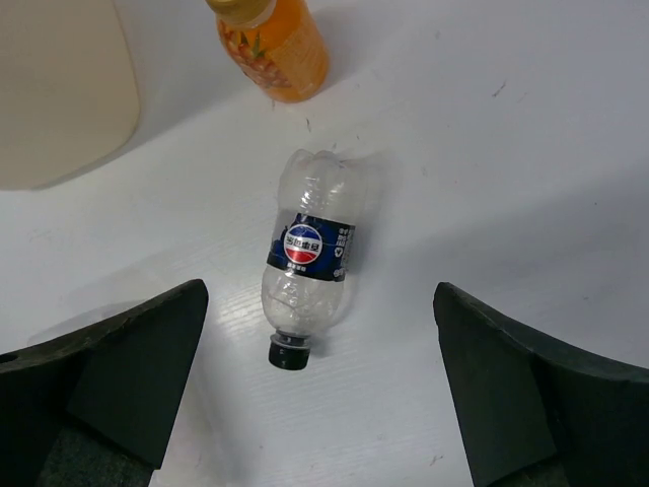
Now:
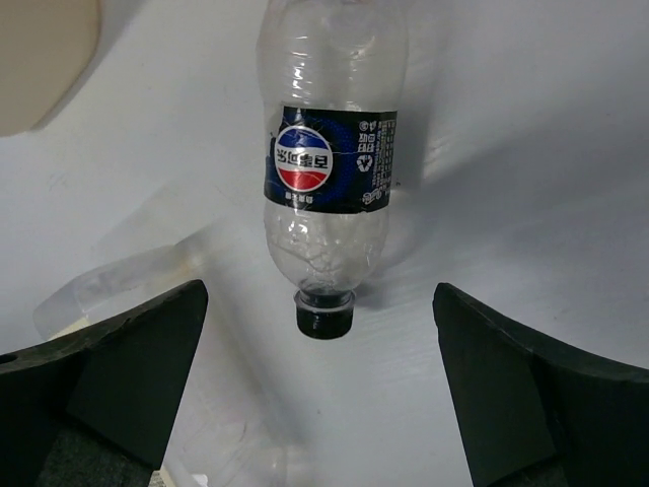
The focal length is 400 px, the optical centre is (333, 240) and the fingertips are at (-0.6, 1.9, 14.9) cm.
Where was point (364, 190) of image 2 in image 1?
[335, 268]
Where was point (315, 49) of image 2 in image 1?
[321, 184]
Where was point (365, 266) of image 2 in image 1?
[327, 318]
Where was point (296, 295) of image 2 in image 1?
[272, 335]
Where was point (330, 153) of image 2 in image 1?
[321, 243]
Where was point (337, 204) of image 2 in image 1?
[318, 274]
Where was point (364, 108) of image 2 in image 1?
[341, 221]
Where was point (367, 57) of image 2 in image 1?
[346, 194]
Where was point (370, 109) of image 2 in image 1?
[344, 222]
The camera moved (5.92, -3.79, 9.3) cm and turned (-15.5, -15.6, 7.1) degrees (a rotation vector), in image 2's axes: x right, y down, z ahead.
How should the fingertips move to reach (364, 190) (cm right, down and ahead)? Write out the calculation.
Same point in image 1: (335, 268)
Lens distortion: small
With the camera's turn undone = (335, 268) rotated by (15.5, 15.6, -7.1) degrees = (445, 150)
Shift in x = 445 - 364 = 81 px
Pixels from centre = 445 - 333 = 112 px
Depth = (focal length * move right - pixels from centre * move ahead) / shift = (400 * 5.92 - 112 * 9.3) / 81 = (2368 - 1041.6) / 81 = 1326.4 / 81 = 16.4 cm
Right of the camera = (x - centre x) * depth / focal length = (364 - 333) * 16.4 / 400 = 1.3 cm
Down from the camera = (y - centre y) * depth / focal length = (190 - 240) * 16.4 / 400 = -2.0 cm
Offset = (right, down, depth) - fingertips = (1.3, -2.0, 16.4) - (-0.6, 1.9, 14.9) = (1.9, -3.9, 1.5) cm
Between the fingers? no
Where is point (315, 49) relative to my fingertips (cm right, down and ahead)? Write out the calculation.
Same point in image 1: (321, 184)
Lens distortion: small
With the camera's turn undone = (321, 184) rotated by (15.5, 15.6, -7.1) degrees = (421, 57)
Shift in x = 421 - 315 = 106 px
Pixels from centre = 421 - 333 = 88 px
Depth = (focal length * move right - pixels from centre * move ahead) / shift = (400 * 5.92 - 88 * 9.3) / 106 = (2368 - 818.4) / 106 = 1549.6 / 106 = 14.6 cm
Right of the camera = (x - centre x) * depth / focal length = (315 - 333) * 14.6 / 400 = -0.7 cm
Down from the camera = (y - centre y) * depth / focal length = (49 - 240) * 14.6 / 400 = -7.0 cm
Offset = (right, down, depth) - fingertips = (-0.7, -7.0, 14.6) - (-0.6, 1.9, 14.9) = (-0.1, -8.9, -0.3) cm
Between the fingers? no
